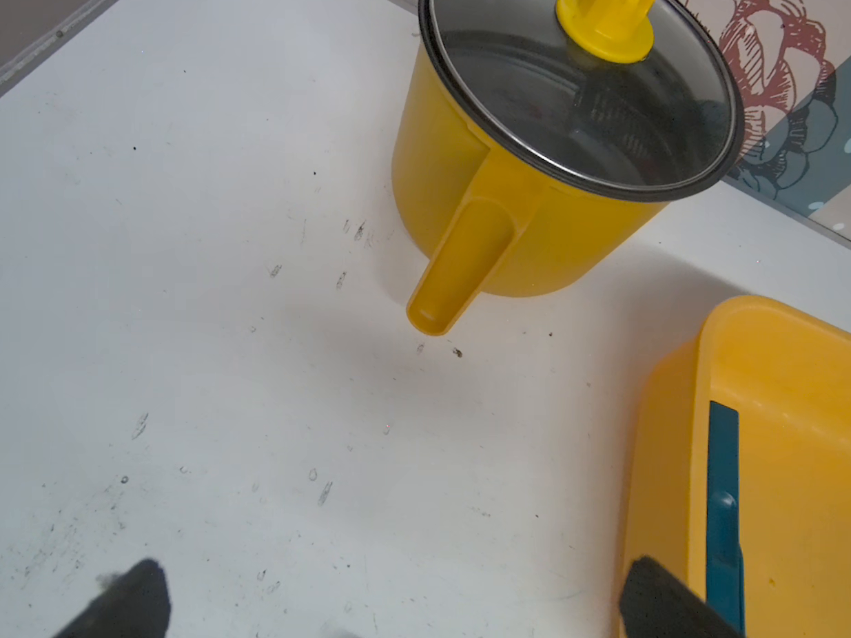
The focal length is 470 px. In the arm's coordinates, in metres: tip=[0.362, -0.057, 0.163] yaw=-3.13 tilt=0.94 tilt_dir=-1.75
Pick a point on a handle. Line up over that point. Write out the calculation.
Handle: at (457, 270)
Where the gripper would land: (319, 566)
Gap right in the picture ≈ 0.049 m
Gap up in the picture ≈ 0.118 m
Picture right, in the arm's axes = (cos(yaw), sin(yaw)) = (cos(-3.13), sin(-3.13)) = (-1.000, -0.012)
Picture up, in the arm's axes = (-sin(yaw), cos(yaw)) = (0.012, -1.000)
Move = gap right × picture right + gap up × picture up = 0.049 × (-1.000, -0.012) + 0.118 × (0.012, -1.000) = (-0.048, -0.119) m
Target = tip + move = (0.362, -0.057) + (-0.048, -0.119) = (0.314, -0.176) m
Distance to move = √((-0.048)² + (-0.119)²) = 0.128 m
Lined up to begin with (within 0.02 m)? 0.128 ≥ 0.02, so no
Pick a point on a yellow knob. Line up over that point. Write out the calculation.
Yellow knob: at (606, 9)
Where the gripper would land: (319, 566)
Gap right in the picture ≈ 0.096 m
Gap up in the picture ≈ 0.205 m
Picture right, in the arm's axes = (cos(yaw), sin(yaw)) = (cos(-3.13), sin(-3.13)) = (-1.000, -0.012)
Picture up, in the arm's axes = (-sin(yaw), cos(yaw)) = (0.012, -1.000)
Move = gap right × picture right + gap up × picture up = 0.096 × (-1.000, -0.012) + 0.205 × (0.012, -1.000) = (-0.094, -0.206) m
Target = tip + move = (0.362, -0.057) + (-0.094, -0.206) = (0.268, -0.263) m
Distance to move = √((-0.094)² + (-0.206)²) = 0.226 m
Lined up to begin with (within 0.02 m)? 0.226 ≥ 0.02, so no
